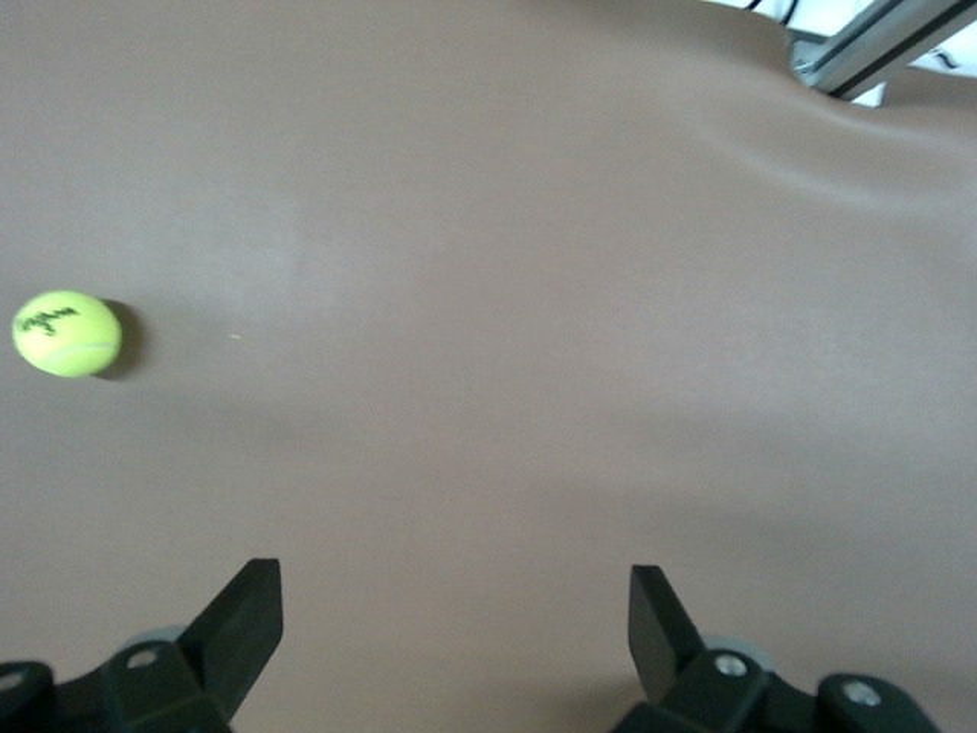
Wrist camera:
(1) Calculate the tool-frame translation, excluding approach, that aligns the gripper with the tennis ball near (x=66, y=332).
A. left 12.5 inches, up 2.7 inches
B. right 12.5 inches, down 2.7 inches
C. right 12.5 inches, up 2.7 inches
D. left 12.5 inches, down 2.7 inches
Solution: A. left 12.5 inches, up 2.7 inches
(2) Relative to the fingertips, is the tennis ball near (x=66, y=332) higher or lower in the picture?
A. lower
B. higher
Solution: B. higher
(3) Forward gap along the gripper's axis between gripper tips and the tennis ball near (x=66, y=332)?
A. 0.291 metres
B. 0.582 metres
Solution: A. 0.291 metres
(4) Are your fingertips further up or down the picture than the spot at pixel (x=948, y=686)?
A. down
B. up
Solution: B. up
